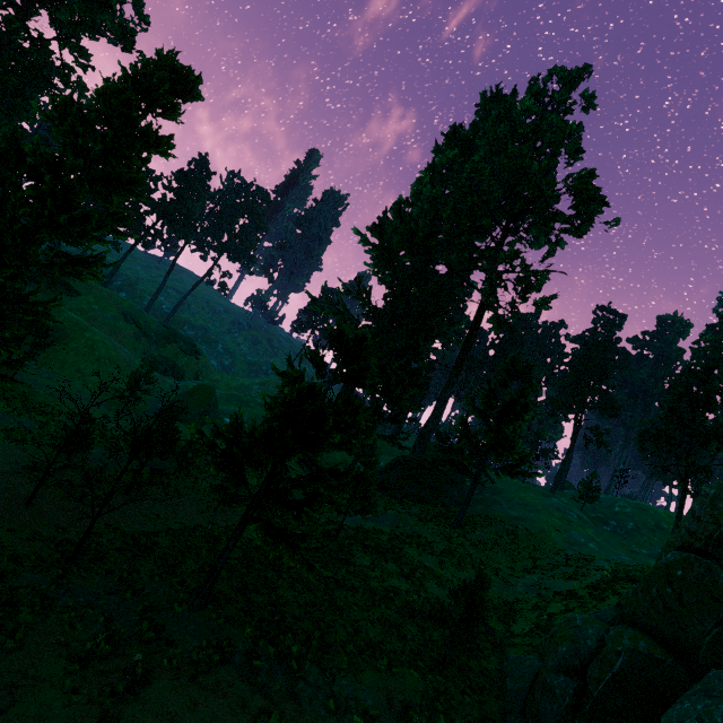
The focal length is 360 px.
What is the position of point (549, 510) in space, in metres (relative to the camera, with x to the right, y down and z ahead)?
(20.60, 16.27, 39.59)

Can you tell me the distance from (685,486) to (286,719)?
138 feet

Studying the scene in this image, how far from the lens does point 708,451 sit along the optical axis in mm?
37531

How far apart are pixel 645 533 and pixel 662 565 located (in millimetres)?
47277

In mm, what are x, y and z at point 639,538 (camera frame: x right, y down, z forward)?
(36349, 23078, 47188)

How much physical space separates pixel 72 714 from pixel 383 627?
31.2 ft

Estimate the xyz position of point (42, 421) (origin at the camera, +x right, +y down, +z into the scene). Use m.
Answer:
(-23.74, 4.50, 26.89)

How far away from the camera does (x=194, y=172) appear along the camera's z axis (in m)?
66.1

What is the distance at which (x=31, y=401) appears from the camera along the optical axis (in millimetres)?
28906

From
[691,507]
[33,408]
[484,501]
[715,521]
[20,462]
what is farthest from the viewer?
[484,501]

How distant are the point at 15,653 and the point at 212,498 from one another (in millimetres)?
17781

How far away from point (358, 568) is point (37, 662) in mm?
13033

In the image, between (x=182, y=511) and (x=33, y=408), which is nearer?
(x=182, y=511)

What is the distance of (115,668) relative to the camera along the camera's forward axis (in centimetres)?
980

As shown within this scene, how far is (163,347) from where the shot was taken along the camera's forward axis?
63.3m

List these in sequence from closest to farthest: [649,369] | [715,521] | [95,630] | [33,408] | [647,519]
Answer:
[95,630] → [715,521] → [33,408] → [647,519] → [649,369]

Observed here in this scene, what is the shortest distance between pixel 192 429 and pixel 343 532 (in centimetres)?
1748

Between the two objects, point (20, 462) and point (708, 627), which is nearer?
point (708, 627)

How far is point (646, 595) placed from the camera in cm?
1255

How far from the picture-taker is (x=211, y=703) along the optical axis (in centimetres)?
918

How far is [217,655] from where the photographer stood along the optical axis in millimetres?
10391

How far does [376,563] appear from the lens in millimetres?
19953

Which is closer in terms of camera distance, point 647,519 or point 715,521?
point 715,521
